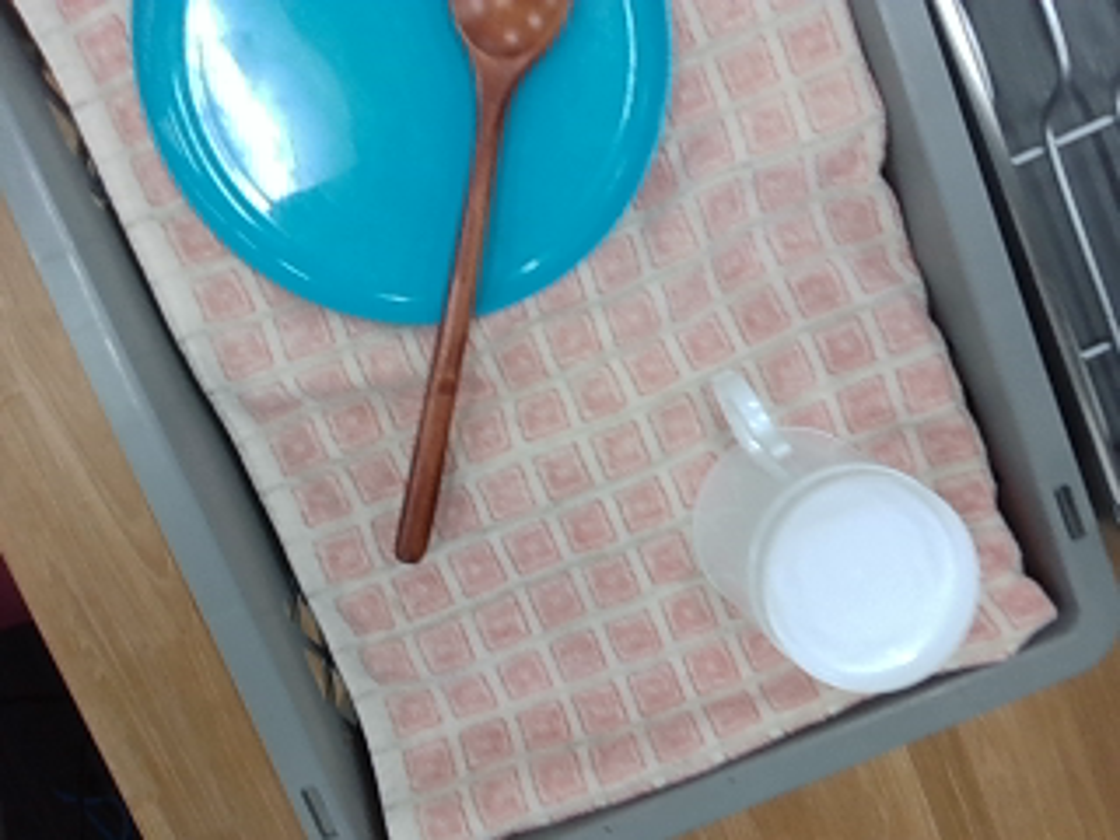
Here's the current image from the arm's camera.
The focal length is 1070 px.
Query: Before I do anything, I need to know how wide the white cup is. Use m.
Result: 0.058
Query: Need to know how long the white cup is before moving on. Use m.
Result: 0.100
